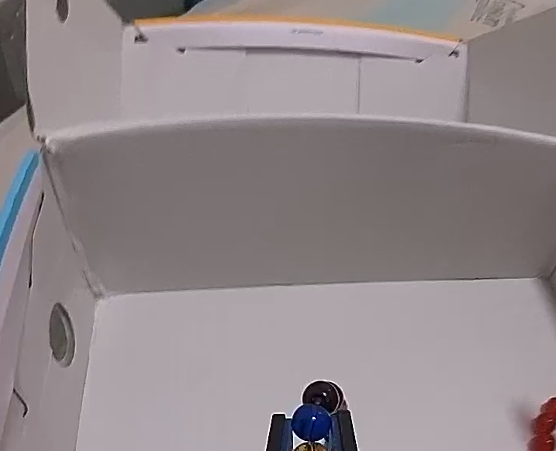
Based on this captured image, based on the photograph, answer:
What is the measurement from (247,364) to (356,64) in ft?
1.017

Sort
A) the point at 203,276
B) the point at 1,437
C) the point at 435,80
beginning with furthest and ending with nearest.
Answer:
the point at 435,80
the point at 203,276
the point at 1,437

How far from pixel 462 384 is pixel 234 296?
5.79 inches

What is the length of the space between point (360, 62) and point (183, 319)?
30.0 centimetres

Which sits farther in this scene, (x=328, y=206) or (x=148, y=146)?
(x=328, y=206)

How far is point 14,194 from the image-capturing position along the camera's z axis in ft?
0.601

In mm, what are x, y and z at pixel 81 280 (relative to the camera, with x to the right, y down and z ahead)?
(-116, 28, 266)

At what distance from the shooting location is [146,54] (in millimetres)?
418

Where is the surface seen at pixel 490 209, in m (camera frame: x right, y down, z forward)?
(0.126, -0.013, 0.268)

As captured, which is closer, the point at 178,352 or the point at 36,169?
the point at 36,169

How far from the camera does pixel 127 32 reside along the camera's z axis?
414mm

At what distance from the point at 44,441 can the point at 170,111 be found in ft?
1.045

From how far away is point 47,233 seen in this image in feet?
0.711

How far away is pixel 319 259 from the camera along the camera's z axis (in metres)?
0.285

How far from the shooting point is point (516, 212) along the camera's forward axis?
27.1 cm

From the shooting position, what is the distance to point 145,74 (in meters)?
0.421

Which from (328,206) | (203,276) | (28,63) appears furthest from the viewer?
(203,276)

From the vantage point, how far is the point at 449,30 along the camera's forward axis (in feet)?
2.498

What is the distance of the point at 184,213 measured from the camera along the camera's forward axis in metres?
0.254

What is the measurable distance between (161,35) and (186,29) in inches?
0.92

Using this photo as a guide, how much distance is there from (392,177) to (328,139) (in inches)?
1.70

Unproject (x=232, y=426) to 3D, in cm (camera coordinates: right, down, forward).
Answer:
(-2.5, 10.2, 22.9)

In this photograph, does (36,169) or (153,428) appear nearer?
(36,169)
